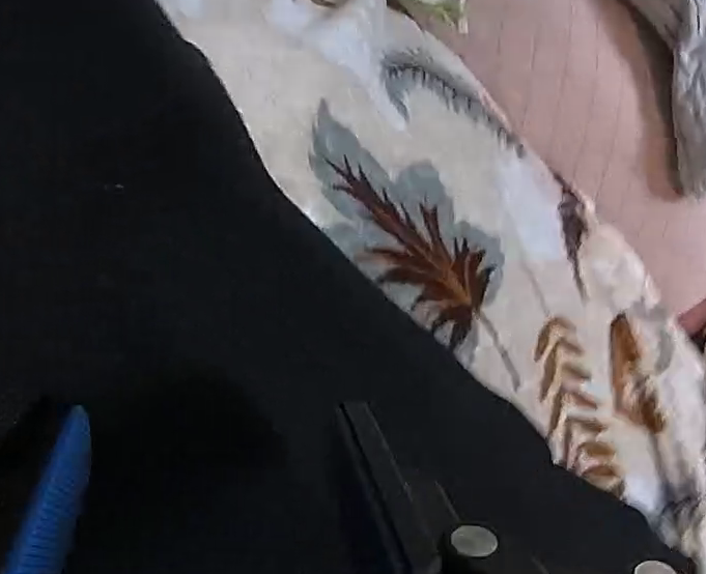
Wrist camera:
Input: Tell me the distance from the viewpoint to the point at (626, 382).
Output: Approx. 0.48m
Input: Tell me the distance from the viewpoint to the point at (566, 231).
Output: Approx. 0.51m
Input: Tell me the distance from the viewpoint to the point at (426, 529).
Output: Approx. 0.08m
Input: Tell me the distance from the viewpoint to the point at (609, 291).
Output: Approx. 0.52m
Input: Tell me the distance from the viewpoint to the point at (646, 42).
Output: Approx. 0.55m
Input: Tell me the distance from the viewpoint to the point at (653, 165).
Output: Approx. 0.64m
